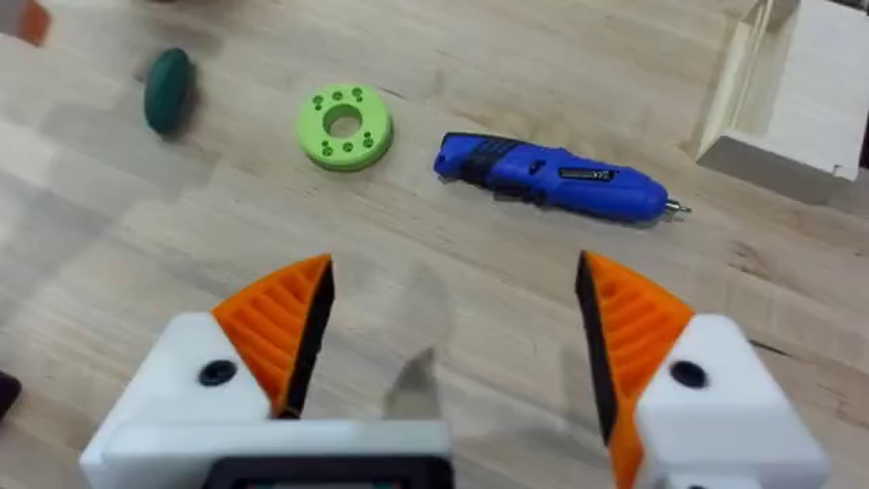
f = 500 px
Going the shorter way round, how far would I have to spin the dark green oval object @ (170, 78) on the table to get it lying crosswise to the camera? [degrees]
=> 84
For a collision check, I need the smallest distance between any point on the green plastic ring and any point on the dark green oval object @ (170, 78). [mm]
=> 114
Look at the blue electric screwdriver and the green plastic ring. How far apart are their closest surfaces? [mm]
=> 51
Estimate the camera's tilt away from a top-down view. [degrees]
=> 18
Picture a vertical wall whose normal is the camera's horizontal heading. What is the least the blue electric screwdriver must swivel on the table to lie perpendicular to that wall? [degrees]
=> 71
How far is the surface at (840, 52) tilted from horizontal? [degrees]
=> 1
